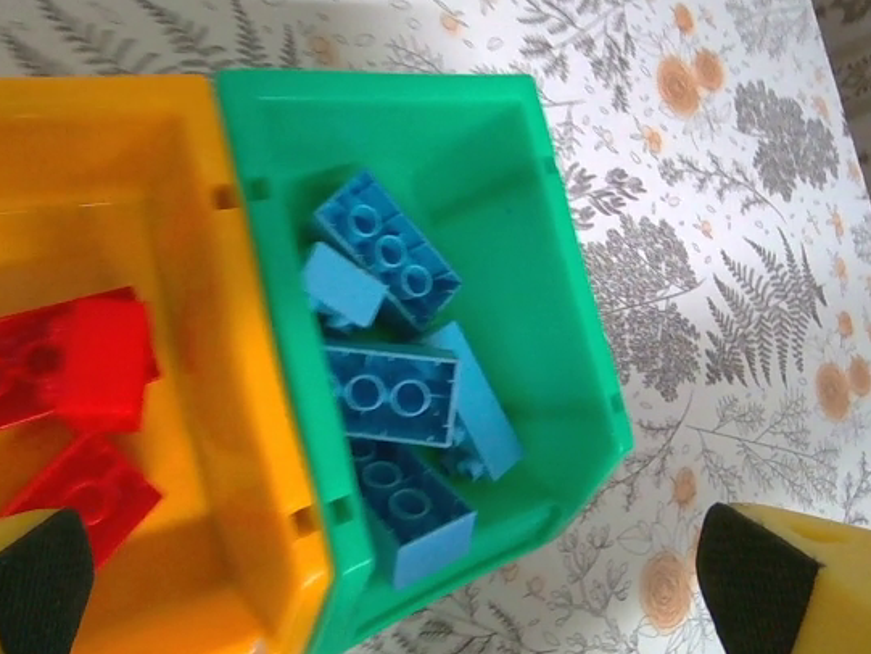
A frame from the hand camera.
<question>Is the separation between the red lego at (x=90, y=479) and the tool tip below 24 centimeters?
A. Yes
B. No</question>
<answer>A</answer>
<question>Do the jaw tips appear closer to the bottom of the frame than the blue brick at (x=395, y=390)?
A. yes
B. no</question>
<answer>A</answer>
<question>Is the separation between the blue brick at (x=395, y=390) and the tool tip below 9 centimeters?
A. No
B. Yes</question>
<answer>A</answer>
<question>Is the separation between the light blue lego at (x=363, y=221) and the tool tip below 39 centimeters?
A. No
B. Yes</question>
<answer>B</answer>
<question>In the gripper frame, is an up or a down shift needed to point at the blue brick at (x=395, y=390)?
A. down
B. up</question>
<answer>A</answer>
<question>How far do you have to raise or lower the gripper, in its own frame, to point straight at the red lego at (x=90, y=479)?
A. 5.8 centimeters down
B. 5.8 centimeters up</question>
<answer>A</answer>
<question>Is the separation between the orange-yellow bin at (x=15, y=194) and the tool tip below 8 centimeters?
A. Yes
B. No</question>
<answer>B</answer>
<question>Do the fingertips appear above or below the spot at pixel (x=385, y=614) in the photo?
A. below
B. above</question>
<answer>B</answer>
